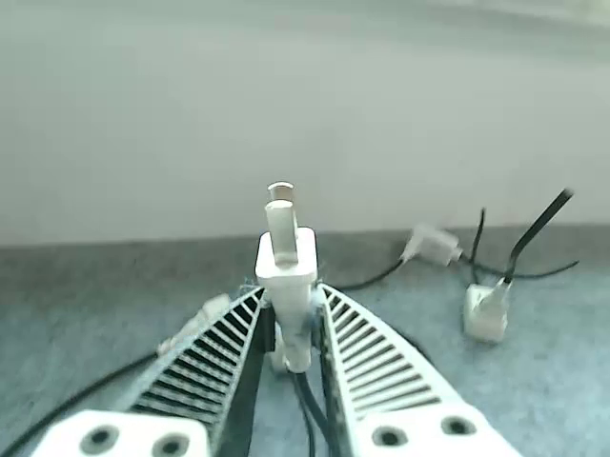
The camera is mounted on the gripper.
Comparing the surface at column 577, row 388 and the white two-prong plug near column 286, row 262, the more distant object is the surface at column 577, row 388.
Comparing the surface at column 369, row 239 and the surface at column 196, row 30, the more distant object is the surface at column 369, row 239.
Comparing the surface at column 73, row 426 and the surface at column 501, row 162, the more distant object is the surface at column 501, row 162.
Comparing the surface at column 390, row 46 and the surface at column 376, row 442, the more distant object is the surface at column 390, row 46.
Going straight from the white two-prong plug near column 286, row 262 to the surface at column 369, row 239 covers 0.403 m.
